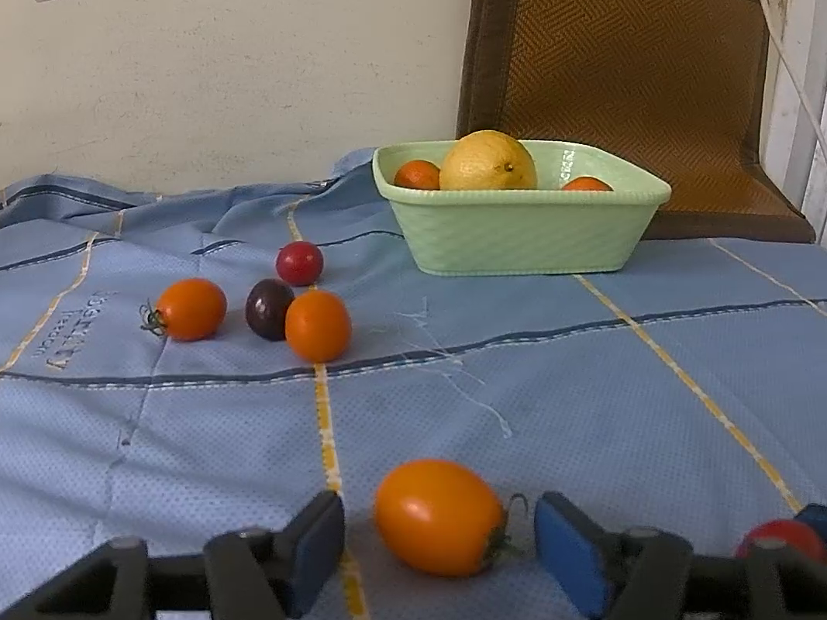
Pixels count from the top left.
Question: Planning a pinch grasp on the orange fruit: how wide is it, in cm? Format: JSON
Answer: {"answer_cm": 2.7}

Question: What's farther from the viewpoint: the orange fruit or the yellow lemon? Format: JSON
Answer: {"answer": "yellow lemon"}

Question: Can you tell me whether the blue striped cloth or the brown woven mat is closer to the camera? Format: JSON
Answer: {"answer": "blue striped cloth"}

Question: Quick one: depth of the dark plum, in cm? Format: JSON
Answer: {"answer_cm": 24.4}

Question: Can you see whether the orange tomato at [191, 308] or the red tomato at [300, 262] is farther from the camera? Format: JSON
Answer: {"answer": "red tomato"}

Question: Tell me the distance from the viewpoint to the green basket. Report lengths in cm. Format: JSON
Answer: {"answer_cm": 30.5}

